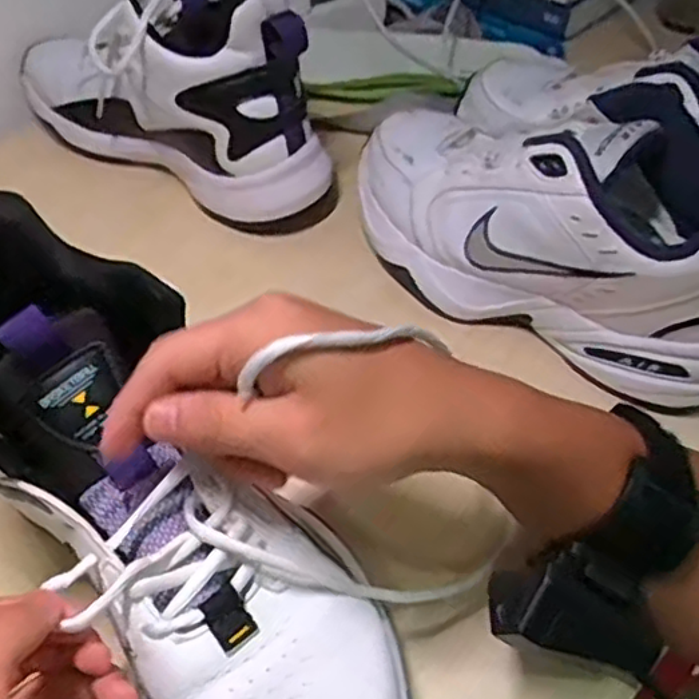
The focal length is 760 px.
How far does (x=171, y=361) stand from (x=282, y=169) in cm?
27.0

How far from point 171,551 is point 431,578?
0.131 metres

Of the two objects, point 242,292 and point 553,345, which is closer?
point 553,345

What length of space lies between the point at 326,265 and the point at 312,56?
11.69 inches

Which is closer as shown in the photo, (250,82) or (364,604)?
(364,604)

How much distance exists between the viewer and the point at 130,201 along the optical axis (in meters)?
0.694

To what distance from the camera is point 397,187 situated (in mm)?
487

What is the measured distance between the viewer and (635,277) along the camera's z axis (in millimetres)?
374

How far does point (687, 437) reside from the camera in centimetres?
42.2

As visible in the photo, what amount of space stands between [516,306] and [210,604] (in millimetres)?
254

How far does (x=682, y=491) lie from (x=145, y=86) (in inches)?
15.55

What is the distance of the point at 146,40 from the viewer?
47.2 cm

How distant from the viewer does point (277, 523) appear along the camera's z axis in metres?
0.307

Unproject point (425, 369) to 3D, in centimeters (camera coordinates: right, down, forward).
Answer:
(2.7, 0.8, 26.6)

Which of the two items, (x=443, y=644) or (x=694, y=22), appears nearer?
(x=443, y=644)

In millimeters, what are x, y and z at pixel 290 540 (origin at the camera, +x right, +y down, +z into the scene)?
(-24, 79, 304)

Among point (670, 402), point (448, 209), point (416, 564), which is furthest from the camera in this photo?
point (448, 209)

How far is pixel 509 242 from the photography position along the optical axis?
1.378 ft

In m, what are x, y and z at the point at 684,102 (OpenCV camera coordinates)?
(0.176, -0.127, 0.419)

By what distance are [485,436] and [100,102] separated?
40.9 centimetres

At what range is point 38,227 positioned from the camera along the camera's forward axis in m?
0.323

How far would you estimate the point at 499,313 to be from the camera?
0.453m

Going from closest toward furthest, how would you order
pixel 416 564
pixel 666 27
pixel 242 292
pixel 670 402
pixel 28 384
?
1. pixel 28 384
2. pixel 416 564
3. pixel 670 402
4. pixel 242 292
5. pixel 666 27
